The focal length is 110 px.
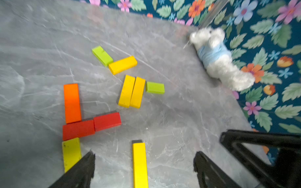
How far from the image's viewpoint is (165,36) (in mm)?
512

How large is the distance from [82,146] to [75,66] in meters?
0.198

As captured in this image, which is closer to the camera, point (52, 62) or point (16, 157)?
point (16, 157)

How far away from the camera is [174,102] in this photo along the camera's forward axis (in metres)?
0.377

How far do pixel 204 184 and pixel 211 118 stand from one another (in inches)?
14.81

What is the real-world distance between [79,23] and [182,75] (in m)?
0.401

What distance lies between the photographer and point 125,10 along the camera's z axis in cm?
50.3

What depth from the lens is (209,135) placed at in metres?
0.376

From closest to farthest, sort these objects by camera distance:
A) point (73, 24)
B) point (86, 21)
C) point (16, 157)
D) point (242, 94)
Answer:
1. point (16, 157)
2. point (73, 24)
3. point (86, 21)
4. point (242, 94)

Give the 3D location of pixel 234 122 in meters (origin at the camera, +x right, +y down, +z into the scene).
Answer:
(0.335, 0.109, 0.451)

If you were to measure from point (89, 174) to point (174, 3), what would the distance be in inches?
26.46

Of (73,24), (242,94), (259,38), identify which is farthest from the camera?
(242,94)

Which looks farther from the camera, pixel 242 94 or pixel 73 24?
pixel 242 94

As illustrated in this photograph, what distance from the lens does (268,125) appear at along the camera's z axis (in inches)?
19.69

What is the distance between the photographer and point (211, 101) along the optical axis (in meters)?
0.449

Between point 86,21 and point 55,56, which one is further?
point 86,21

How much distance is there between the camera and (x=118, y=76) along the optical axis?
0.337 m

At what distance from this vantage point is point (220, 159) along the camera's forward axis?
0.353m

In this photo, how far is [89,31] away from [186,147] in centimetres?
46.6

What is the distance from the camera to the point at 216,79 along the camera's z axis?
0.527 metres

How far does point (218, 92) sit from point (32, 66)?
2.072ft

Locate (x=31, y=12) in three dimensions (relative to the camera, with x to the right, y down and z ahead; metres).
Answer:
(-0.351, -0.226, 0.314)

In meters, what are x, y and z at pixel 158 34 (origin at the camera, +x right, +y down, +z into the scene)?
(0.036, -0.249, 0.499)
